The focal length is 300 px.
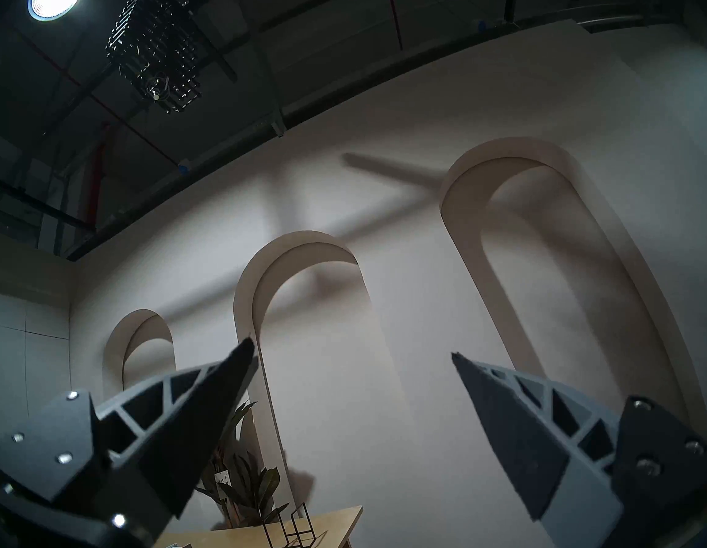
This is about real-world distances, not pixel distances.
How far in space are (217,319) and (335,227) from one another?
884 mm

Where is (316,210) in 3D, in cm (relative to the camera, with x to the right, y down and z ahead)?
(-21.7, -37.4, 176.6)

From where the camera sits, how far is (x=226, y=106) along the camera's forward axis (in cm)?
343.8

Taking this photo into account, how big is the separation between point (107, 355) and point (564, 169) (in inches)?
129.61

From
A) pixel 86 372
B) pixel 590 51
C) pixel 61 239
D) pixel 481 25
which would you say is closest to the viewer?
pixel 590 51

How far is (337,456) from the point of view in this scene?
149.1cm

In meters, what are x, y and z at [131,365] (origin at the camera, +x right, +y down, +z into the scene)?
(-1.703, 0.695, 2.084)

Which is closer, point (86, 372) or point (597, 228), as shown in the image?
point (597, 228)

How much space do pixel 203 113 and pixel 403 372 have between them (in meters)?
3.796

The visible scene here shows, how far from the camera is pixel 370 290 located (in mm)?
1519

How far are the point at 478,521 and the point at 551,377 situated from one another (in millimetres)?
731

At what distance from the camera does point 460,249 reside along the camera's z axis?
163.5cm

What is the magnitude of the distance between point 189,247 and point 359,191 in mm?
1228

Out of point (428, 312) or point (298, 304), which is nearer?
point (428, 312)

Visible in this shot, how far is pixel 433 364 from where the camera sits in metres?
1.323

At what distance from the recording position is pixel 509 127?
156.7 cm

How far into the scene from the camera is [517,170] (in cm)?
166.3

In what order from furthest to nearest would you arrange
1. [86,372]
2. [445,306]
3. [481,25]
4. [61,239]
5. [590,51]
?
[61,239] > [86,372] > [481,25] > [590,51] > [445,306]

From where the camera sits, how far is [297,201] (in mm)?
1827

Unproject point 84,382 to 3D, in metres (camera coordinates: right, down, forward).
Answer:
(-2.068, 0.829, 1.942)

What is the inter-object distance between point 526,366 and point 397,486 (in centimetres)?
86.0

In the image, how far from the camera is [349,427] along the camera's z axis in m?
1.517
